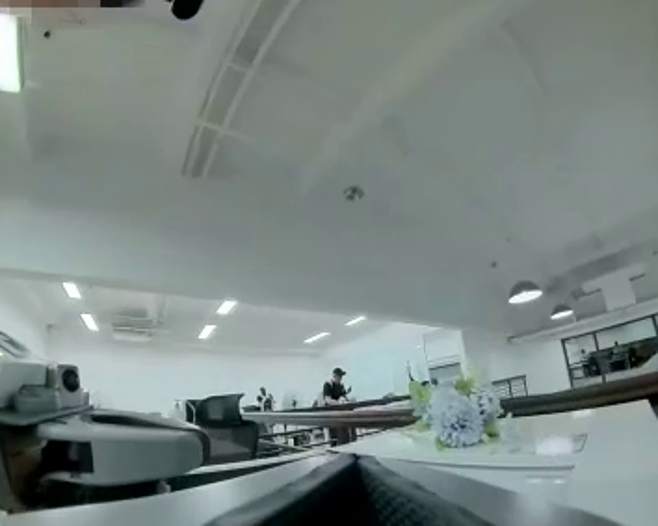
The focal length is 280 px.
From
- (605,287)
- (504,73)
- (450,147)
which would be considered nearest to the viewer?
(504,73)

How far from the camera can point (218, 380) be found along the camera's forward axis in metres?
5.66

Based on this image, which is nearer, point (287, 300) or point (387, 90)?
point (387, 90)

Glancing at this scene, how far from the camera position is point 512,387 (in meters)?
5.40

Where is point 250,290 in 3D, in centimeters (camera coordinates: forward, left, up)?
(291.1, 82.7, -27.7)

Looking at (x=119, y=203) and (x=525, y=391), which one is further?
(x=525, y=391)

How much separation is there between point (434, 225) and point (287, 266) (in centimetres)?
236.1

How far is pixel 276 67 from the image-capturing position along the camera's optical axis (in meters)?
2.17

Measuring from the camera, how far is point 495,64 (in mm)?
2060

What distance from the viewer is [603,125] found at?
2288 mm

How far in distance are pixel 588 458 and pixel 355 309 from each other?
11.162ft

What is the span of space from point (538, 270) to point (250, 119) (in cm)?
590.3

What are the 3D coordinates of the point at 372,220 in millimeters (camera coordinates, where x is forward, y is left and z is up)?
(4041, -618, 625)

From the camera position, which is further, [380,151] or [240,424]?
[380,151]

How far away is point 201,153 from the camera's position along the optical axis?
2630mm

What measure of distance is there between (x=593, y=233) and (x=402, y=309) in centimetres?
396.6

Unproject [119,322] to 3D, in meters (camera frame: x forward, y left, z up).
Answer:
(5.316, 4.504, -1.096)

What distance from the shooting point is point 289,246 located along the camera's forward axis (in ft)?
10.73

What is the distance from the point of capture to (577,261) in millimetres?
4679

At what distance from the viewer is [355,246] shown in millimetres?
3760

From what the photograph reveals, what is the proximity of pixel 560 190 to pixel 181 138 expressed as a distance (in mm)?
4678

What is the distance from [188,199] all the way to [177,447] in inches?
121.60

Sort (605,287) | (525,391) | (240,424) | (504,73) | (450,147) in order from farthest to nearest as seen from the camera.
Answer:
(525,391) > (605,287) > (450,147) > (504,73) > (240,424)
